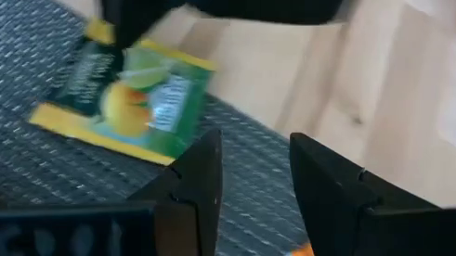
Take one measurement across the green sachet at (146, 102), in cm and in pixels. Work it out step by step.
Real size ≈ 7.7 cm
Edges: (64, 71), (197, 121)
Size in the image = √((197 - 64)² + (121 - 71)²) = 142 px
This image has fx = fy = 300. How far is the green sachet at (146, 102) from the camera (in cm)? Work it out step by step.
Depth = focal length · real size / size in the image = 300 · 7.7 / 142 = 16.3 cm
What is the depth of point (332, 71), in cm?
20.5
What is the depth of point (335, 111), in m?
0.193
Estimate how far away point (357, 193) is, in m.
0.064
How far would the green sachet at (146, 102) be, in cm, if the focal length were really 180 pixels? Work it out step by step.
Depth = focal length · real size / size in the image = 180 · 7.7 / 142 = 9.8 cm
